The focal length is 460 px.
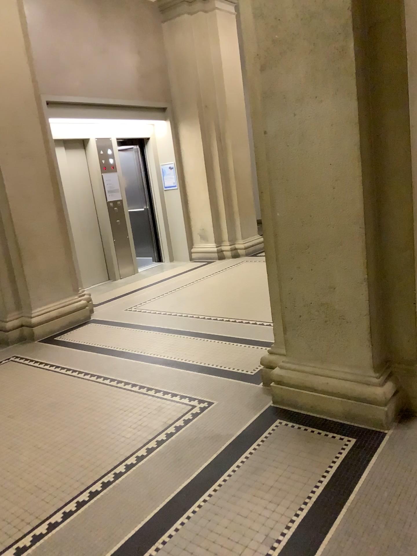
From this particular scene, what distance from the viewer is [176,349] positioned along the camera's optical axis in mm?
4008

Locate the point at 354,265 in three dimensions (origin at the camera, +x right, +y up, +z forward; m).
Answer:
(0.78, 0.04, 2.45)

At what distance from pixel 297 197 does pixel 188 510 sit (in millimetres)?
1652

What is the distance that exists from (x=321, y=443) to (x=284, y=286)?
2.92ft

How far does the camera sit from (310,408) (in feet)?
8.83

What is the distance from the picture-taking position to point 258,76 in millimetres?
2566

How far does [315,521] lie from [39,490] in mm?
1344

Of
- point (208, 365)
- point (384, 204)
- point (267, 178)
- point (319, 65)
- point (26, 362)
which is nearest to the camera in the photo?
point (319, 65)

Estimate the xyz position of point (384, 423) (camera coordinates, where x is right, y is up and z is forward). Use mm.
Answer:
(933, -800, 2430)

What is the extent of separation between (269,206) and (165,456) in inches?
59.0

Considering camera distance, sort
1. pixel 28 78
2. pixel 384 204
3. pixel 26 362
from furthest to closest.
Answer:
pixel 28 78, pixel 26 362, pixel 384 204

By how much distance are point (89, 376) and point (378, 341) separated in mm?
2244

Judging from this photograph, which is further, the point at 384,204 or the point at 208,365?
the point at 208,365

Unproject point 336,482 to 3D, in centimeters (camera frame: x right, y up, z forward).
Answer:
(58, -95, 208)

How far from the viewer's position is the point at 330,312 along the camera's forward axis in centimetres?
257

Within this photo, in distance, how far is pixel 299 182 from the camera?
2510 millimetres

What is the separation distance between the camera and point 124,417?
2.94m

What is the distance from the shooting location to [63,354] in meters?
4.25

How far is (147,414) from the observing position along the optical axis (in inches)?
116

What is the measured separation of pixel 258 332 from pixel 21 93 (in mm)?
3350

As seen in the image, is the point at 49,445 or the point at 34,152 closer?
the point at 49,445

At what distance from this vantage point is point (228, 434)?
2.59m

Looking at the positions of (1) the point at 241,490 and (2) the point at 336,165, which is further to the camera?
(2) the point at 336,165
